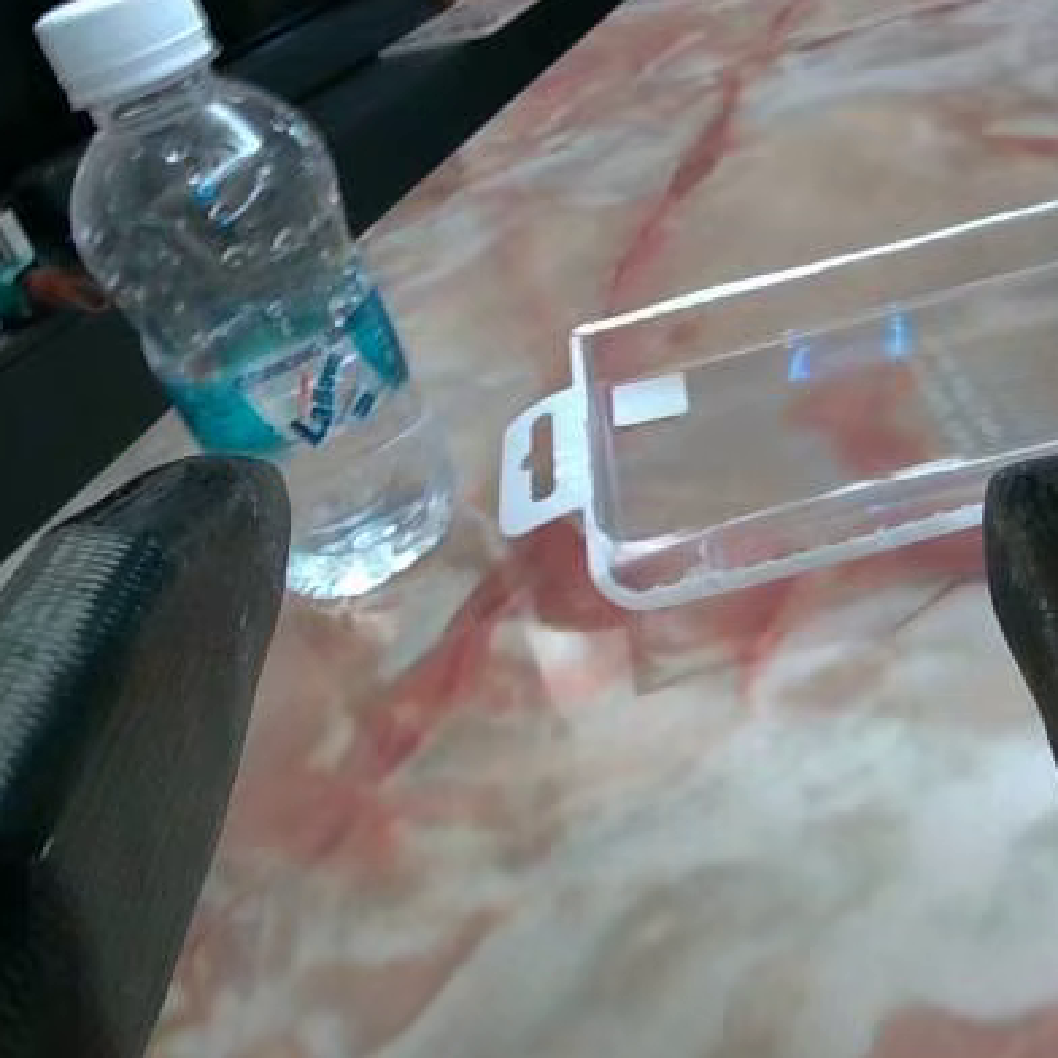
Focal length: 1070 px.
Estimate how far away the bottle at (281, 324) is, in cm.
21.5
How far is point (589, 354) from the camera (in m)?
0.28
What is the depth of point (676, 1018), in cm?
14.3
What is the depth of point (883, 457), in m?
0.22
